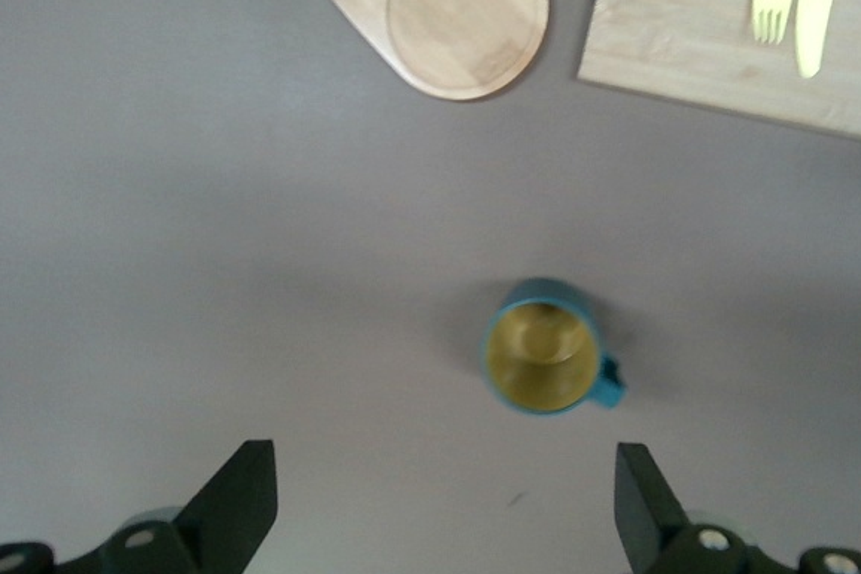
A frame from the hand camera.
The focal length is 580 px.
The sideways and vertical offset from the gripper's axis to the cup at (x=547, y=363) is 65mm right and 53mm down.
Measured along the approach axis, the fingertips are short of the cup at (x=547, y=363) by 313mm.
